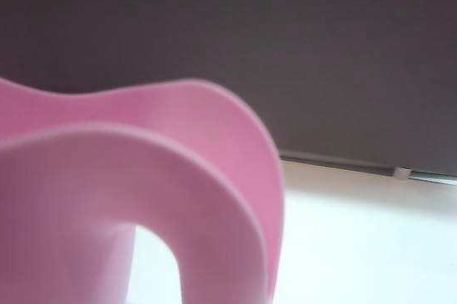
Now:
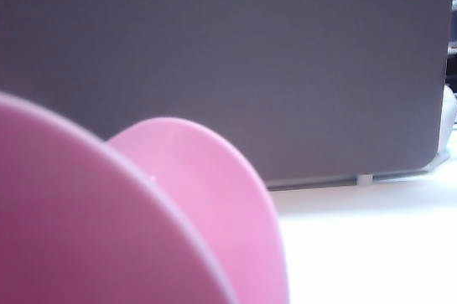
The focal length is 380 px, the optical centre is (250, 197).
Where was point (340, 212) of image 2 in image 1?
[373, 202]
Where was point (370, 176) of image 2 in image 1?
[408, 170]
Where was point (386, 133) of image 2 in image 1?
[437, 132]
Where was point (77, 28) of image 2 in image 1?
out of view
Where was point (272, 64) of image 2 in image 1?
[342, 36]
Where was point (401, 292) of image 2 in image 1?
[423, 300]
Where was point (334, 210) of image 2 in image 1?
[367, 199]
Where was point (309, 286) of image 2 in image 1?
[336, 275]
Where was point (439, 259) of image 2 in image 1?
out of view
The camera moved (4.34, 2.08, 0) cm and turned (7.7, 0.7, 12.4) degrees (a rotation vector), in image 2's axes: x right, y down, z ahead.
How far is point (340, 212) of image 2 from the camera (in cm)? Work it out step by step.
In image 1: (373, 202)
Lens distortion: small
Corrected for the turn = (373, 202) rotated by (-7.7, -0.7, -12.4) degrees = (372, 227)
Shift in x = 372 - 340 = 32 px
Pixels from centre = 372 - 250 = 122 px
Depth = (focal length × move right - pixels from centre × move ahead) / shift = (380 × 4.34 - 122 × 0) / 32 = (1649.2 - 0) / 32 = 1649.2 / 32 = 51.5 cm
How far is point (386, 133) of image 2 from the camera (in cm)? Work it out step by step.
In image 1: (437, 132)
Lens distortion: small
Corrected for the turn = (437, 132) rotated by (-7.7, -0.7, -12.4) degrees = (415, 147)
Shift in x = 415 - 386 = 29 px
Pixels from centre = 415 - 250 = 165 px
Depth = (focal length × move right - pixels from centre × move ahead) / shift = (380 × 4.34 - 165 × 0) / 29 = (1649.2 - 0) / 29 = 1649.2 / 29 = 56.9 cm
